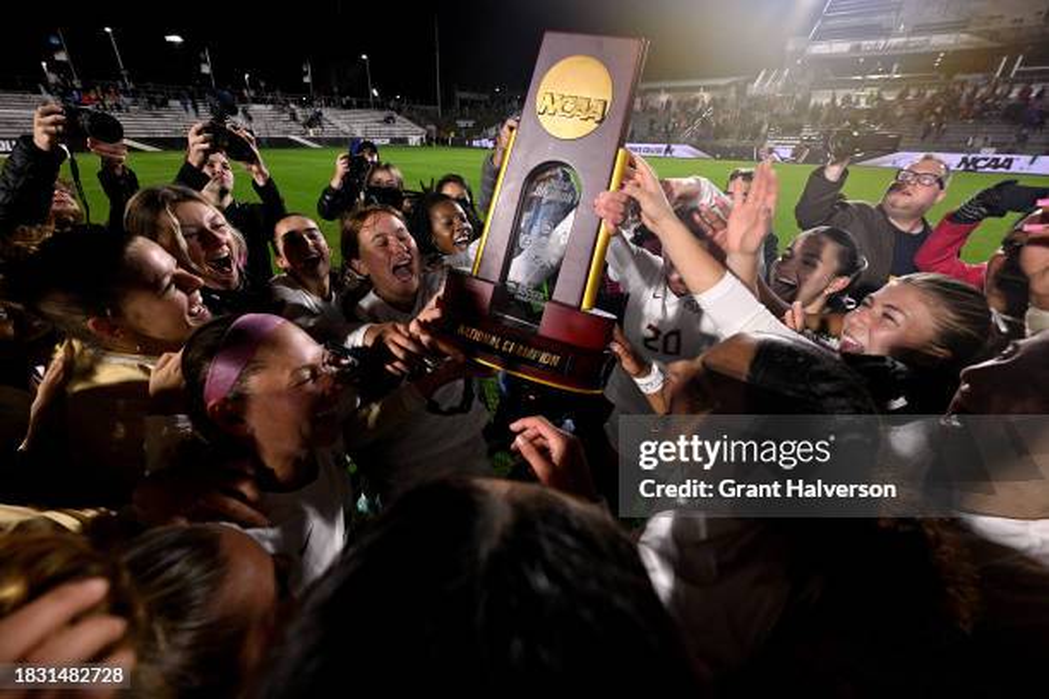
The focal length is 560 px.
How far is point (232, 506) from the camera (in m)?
0.787
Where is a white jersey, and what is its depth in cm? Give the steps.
Location: (424, 425)
Edges: (424, 274), (432, 475)
Span in the image = sqrt((432 - 424)^2 + (475 - 274)^2) = 201 px
Real span ≈ 44.2 cm
Depth = focal length * real span / span in the image = 560 * 44.2 / 201 = 123.1 cm
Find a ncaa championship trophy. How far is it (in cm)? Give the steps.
Location: (551, 221)
Edges: (520, 376), (592, 36)
Span in the image = sqrt((592 - 520)^2 + (376 - 36)^2) = 348 px
Real span ≈ 56.1 cm
Depth = focal length * real span / span in the image = 560 * 56.1 / 348 = 90.3 cm
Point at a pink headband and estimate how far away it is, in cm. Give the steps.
Location: (237, 353)
Edges: (204, 403), (264, 314)
Span in the image = sqrt((264 - 204)^2 + (403 - 314)^2) = 107 px
Real span ≈ 16.2 cm
Depth = focal length * real span / span in the image = 560 * 16.2 / 107 = 84.8 cm
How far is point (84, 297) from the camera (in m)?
0.983
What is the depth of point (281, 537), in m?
0.845
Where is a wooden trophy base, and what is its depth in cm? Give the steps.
Location: (525, 343)
Edges: (444, 305), (611, 367)
Span in the image = sqrt((611 - 444)^2 + (367 - 305)^2) = 178 px
Real span ≈ 28.7 cm
Depth = focal length * real span / span in the image = 560 * 28.7 / 178 = 90.3 cm
